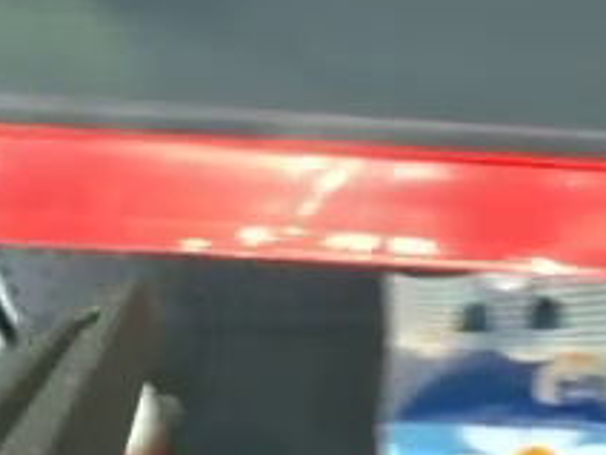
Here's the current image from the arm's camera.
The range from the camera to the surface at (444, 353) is 20 inches.
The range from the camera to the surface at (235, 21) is 15 inches.
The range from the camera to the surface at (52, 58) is 14 inches.
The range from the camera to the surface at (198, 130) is 13 inches.
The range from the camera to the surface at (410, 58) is 14 inches.
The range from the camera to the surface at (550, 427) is 19 inches.
